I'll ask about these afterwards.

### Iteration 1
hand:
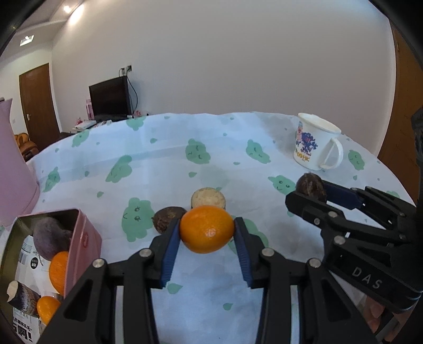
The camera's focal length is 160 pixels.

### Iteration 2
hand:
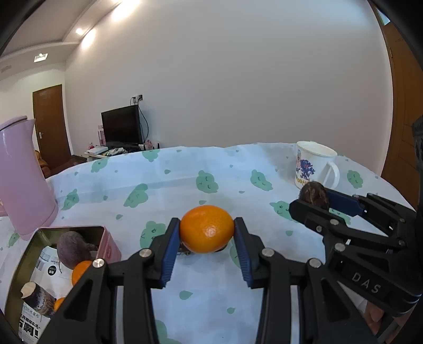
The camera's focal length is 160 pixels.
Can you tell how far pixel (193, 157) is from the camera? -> 36.0cm.
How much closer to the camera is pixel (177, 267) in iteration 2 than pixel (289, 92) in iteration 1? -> 77.2cm.
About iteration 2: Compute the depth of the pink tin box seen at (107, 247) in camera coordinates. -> 14.6cm.
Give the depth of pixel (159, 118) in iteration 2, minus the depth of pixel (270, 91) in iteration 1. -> 53.5cm.
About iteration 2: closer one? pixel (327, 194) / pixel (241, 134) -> Pixel (327, 194).
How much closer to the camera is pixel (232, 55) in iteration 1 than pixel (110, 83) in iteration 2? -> 67.7cm.
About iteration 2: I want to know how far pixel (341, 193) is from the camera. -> 11.9cm.
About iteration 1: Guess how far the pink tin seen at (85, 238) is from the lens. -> 11.8cm.
